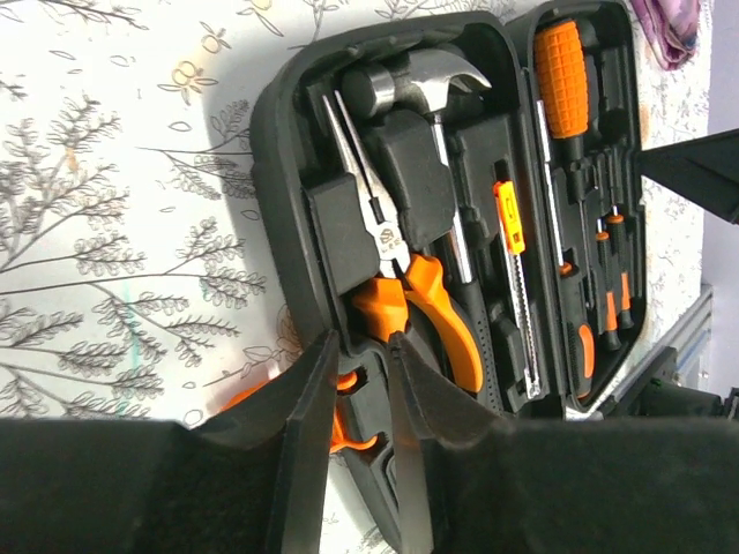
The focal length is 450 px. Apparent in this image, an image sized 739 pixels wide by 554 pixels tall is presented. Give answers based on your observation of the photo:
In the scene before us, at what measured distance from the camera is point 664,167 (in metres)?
0.323

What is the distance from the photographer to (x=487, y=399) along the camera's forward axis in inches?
9.29

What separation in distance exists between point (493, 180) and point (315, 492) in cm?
16.7

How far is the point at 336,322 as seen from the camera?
0.518 ft

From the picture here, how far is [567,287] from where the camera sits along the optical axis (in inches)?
10.51

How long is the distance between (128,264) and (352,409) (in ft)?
0.297

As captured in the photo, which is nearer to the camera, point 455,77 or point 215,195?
point 215,195

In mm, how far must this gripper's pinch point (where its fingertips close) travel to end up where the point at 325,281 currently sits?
24

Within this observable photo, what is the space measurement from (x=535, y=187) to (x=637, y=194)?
150mm

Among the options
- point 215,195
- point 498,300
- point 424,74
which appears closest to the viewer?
point 215,195

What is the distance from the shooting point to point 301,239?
145 millimetres

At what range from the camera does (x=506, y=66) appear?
20.7 centimetres

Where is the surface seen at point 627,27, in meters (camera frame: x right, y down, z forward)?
(0.165, -0.166, 0.287)

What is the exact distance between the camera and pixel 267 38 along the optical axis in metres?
0.161

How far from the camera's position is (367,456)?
0.600ft

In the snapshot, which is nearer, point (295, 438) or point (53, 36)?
point (295, 438)

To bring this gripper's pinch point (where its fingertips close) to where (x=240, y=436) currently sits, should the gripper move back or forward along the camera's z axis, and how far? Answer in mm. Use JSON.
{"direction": "back", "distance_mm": 84}

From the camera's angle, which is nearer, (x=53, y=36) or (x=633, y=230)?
(x=53, y=36)

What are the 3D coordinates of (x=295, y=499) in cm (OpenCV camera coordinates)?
(-1.4, 3.8, 7.9)

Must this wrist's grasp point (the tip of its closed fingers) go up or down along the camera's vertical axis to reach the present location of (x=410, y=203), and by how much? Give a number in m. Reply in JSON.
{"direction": "up", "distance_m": 0.050}

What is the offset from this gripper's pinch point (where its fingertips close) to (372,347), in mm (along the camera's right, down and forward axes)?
(4, 6, 20)

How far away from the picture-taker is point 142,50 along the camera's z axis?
13.5 cm

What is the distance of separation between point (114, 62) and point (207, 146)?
34 millimetres

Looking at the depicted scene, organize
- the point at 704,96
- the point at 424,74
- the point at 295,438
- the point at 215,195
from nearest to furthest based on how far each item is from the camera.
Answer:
the point at 295,438 < the point at 215,195 < the point at 424,74 < the point at 704,96

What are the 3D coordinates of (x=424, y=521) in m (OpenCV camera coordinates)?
(0.008, 0.038, 0.071)

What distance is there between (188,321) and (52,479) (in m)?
0.127
